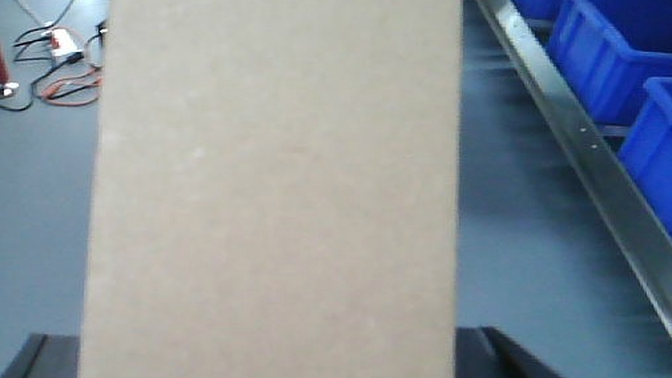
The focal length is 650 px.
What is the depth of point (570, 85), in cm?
145.9
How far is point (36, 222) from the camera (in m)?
1.713
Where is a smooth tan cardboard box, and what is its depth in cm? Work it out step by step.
Location: (274, 192)
Edges: (91, 213), (456, 220)
Size in pixels = √((456 - 91)² + (220 - 213)²) = 365 px
Actual size ≈ 4.4 cm
Distance from the camera = focal length × actual size / size in pixels = 650 × 4.4 / 365 = 7.8 cm
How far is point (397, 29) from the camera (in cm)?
8.4
